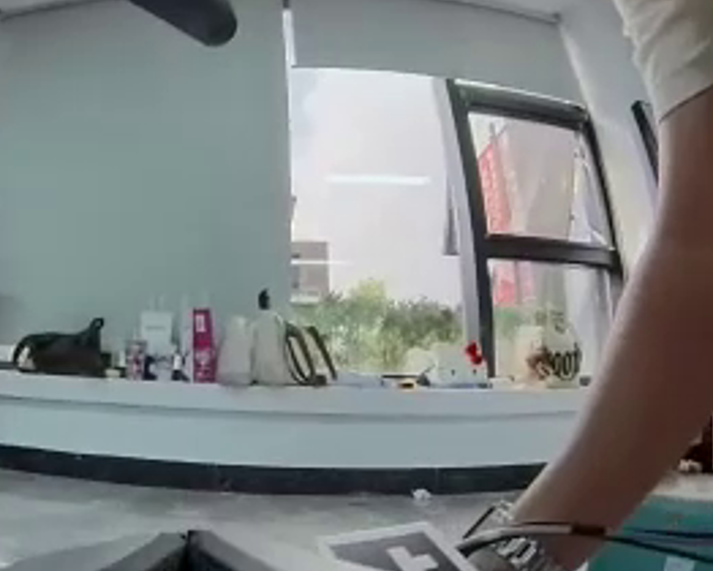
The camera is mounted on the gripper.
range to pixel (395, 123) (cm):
219
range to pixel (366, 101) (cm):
217
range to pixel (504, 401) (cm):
165
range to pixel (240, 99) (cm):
191
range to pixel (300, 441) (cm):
142
